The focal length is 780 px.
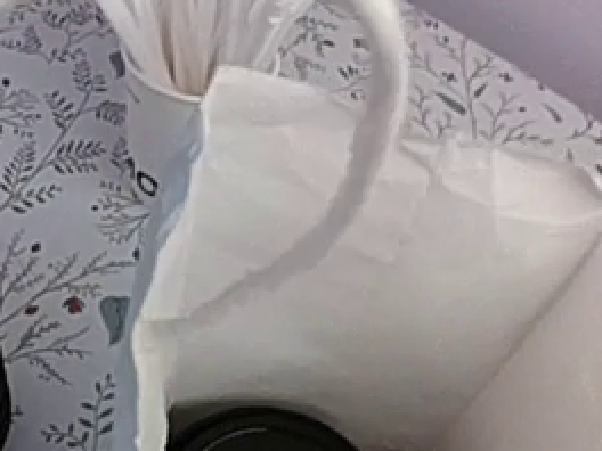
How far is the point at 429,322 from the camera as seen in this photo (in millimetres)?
244

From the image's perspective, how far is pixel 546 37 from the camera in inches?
28.53

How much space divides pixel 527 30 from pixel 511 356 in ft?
1.827

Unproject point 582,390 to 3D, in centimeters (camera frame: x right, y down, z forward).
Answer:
(8.2, 4.6, 21.1)

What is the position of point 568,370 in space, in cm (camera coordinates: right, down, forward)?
(8.0, 4.1, 21.9)

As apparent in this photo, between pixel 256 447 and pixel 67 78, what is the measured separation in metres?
0.377

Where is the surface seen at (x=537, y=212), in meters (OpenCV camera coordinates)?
(0.065, -0.004, 0.208)

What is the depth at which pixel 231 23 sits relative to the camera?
1.306ft

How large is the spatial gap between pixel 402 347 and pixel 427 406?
3.8 centimetres

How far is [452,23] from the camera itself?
766mm

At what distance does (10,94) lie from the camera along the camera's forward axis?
51.9cm

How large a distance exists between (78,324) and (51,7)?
30.3cm

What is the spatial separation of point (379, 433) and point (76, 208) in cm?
26.0

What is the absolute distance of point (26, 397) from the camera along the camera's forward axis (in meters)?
0.381

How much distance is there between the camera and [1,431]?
1.083 feet

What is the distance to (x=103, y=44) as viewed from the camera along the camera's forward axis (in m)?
0.577

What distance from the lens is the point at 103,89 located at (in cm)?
54.2

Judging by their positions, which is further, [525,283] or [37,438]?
[37,438]

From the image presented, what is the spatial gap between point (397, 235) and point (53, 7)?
1.556 ft
